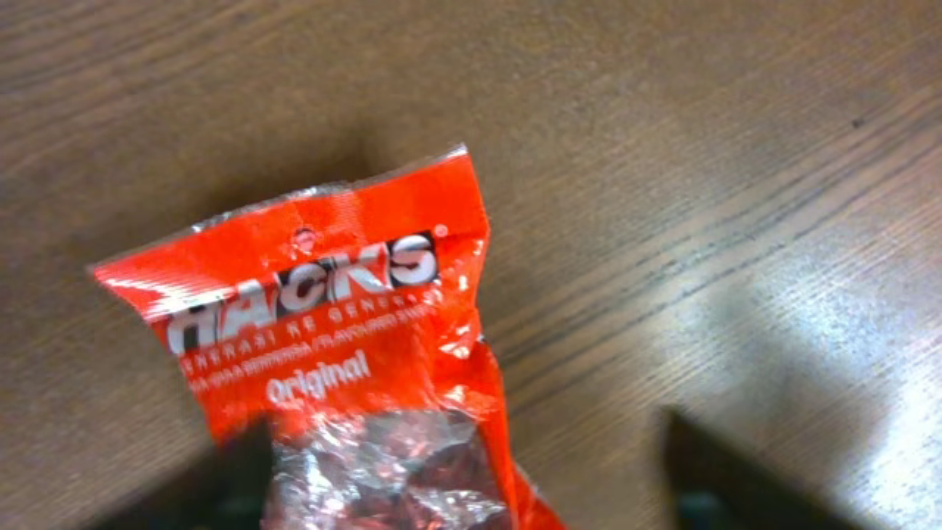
The straight-line distance between the gripper tips and the red snack packet at (305,299) is 6.9 centimetres.
